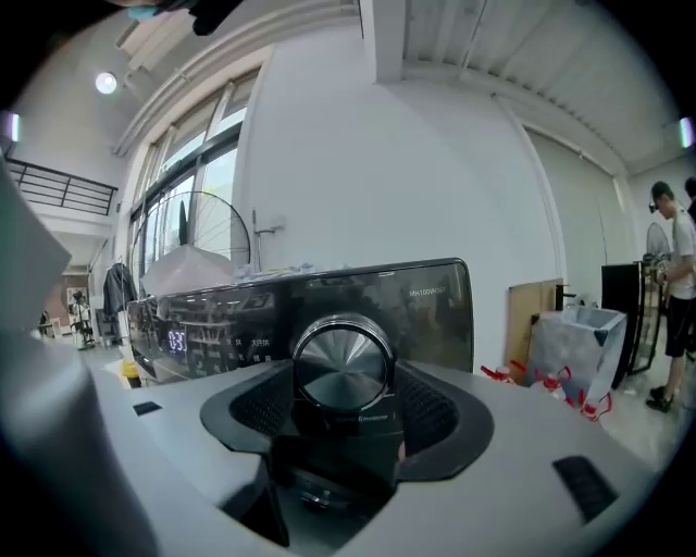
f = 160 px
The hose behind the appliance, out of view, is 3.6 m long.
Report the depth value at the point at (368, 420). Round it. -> Approx. 10 centimetres.
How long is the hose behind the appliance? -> The hose is 3.6 m long, according to the note given.
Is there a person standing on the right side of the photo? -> Yes, a person in a white top stands at the right side.
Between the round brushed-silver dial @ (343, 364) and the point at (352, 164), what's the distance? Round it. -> Approx. 104 centimetres.
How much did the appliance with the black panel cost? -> The photo can't show what the appliance cost, so I can't tell.
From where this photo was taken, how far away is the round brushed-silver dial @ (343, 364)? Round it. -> Approx. 9 centimetres.
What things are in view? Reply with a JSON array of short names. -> ["round silver knob", "black control panel", "gripper", "windows", "white wall", "person", "dark hanging garment", "large lined bin", "red and white items", "railing", "ceiling light"]
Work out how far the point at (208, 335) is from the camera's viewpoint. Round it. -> Approx. 12 centimetres.
